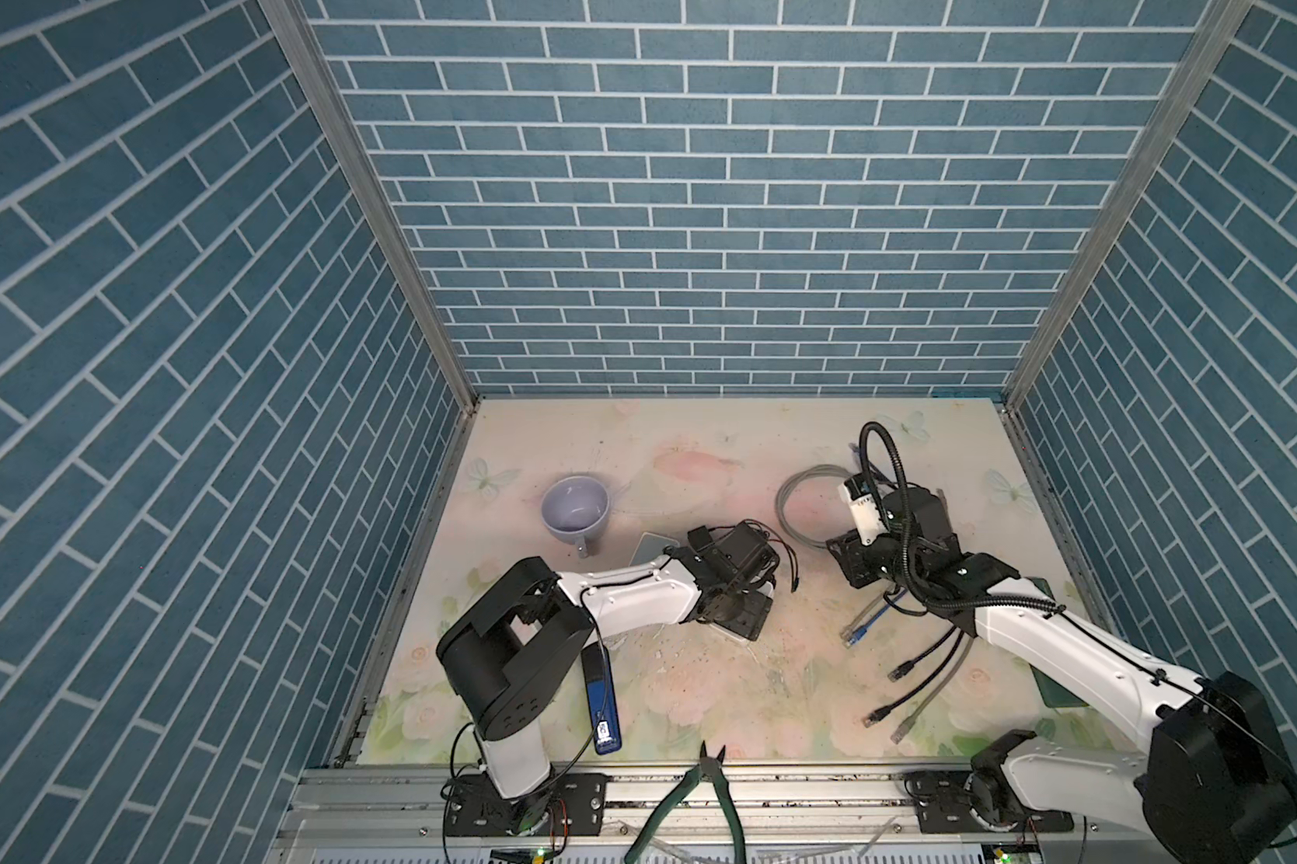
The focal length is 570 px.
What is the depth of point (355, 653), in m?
0.89
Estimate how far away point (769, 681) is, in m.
0.86
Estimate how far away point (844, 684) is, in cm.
85.9
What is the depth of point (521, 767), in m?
0.61
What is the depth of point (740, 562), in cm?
71.4
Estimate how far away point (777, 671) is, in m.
0.87
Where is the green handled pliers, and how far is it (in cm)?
(708, 765), 78.0 cm
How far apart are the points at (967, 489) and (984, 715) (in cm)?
41.4
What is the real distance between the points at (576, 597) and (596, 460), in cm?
65.3
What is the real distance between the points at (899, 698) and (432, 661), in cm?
70.8
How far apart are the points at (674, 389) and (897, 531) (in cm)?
71.3
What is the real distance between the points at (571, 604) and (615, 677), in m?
0.44
